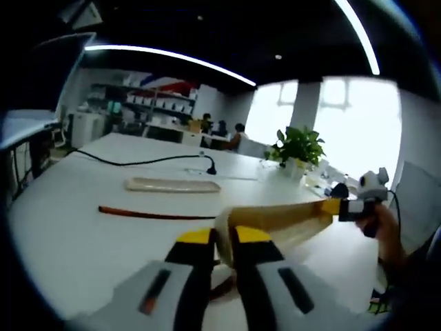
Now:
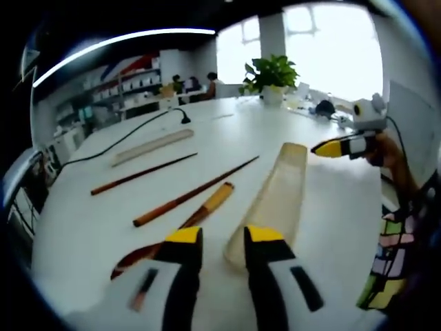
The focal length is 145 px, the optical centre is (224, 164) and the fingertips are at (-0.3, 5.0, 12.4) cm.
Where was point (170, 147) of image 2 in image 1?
[192, 197]
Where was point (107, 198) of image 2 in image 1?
[114, 227]
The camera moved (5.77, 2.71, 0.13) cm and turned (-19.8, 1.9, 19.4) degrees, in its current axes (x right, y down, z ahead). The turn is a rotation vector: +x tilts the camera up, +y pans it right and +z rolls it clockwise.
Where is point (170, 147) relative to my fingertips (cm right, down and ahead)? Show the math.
In image 1: (192, 197)
Lens distortion: too large to triangulate
Depth: about 32.0 cm
Right of the camera: about -12.7 cm
Down from the camera: about -3.8 cm
Offset = (right, down, depth) - fingertips = (-12.7, -3.8, 32.0) - (-0.3, 5.0, 12.4) = (-12.4, -8.8, 19.6) cm
Between the fingers? no
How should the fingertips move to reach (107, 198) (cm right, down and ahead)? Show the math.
In image 1: (114, 227)
Lens distortion: too large to triangulate
Depth: about 17.1 cm
Right of the camera: about -19.1 cm
Down from the camera: about 5.7 cm
Offset = (right, down, depth) - fingertips = (-19.1, 5.7, 17.1) - (-0.3, 5.0, 12.4) = (-18.8, 0.7, 4.7) cm
Between the fingers? no
